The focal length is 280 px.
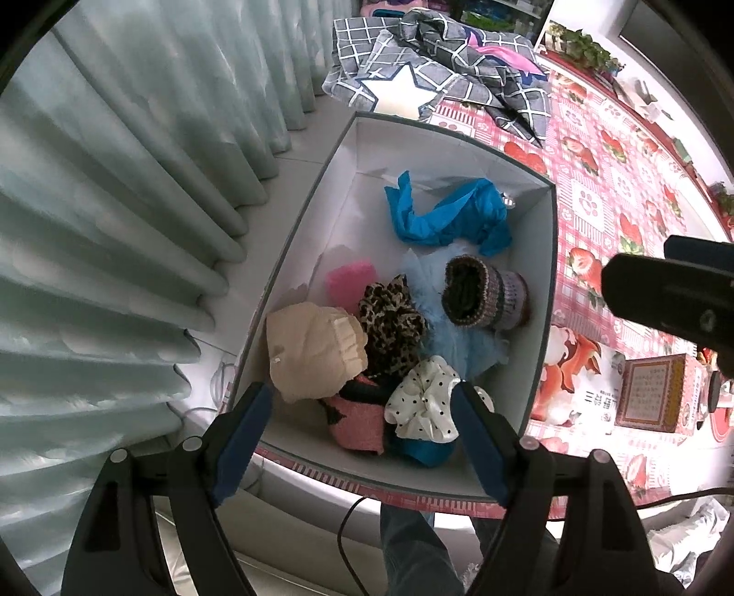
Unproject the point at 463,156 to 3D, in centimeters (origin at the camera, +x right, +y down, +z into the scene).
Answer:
(9.8, -14.8, 22.5)

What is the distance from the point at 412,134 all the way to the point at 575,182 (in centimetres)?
30.5

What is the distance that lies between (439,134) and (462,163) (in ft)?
0.131

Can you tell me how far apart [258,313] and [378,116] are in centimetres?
19.8

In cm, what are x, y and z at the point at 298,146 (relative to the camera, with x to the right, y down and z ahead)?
(-24.3, -65.5, 95.4)

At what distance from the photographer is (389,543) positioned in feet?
1.340

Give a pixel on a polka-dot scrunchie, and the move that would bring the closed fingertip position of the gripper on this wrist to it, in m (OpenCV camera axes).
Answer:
[425,404], offset (0.043, 0.026, 0.047)

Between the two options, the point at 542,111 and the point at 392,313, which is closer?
the point at 392,313

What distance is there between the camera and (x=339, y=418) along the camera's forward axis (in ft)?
0.652

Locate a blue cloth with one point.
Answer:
(447,216)

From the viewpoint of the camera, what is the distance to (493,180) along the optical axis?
23.7cm

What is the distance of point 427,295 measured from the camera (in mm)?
230

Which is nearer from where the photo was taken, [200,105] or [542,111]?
[542,111]

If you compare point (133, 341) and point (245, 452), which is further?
point (133, 341)

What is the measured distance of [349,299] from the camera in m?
0.259

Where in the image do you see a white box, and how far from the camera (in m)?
(544, 275), 0.196 m

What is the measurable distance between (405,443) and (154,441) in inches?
34.87

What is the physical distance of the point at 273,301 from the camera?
191mm

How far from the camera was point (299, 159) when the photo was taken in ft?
3.095

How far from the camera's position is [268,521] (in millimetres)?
541
